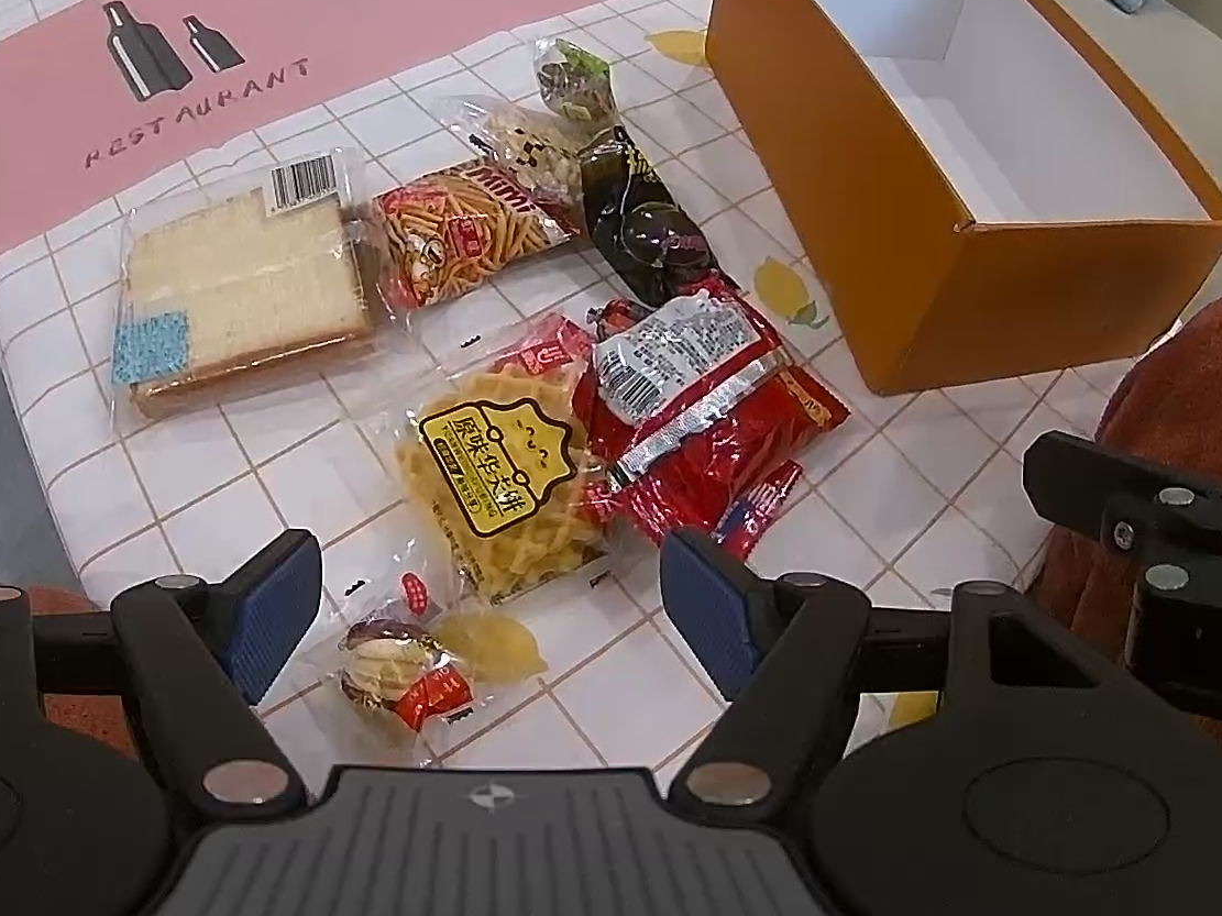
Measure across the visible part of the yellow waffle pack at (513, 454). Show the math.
Actual span ≈ 9.3 cm
Endpoints: (473, 365), (567, 572)
Span in pixels = √((567 - 473)² + (572 - 365)²) = 227 px
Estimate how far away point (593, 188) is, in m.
0.381
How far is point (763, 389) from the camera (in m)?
0.309
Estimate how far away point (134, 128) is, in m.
0.481
